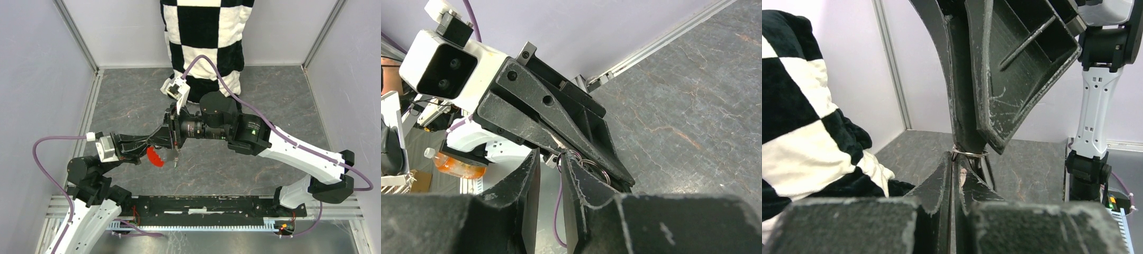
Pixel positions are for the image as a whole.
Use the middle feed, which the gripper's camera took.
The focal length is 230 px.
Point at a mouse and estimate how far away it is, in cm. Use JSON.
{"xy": [387, 152], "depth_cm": 44.6}
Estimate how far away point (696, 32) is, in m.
0.57
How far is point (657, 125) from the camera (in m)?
0.54
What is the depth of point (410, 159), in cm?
293.0
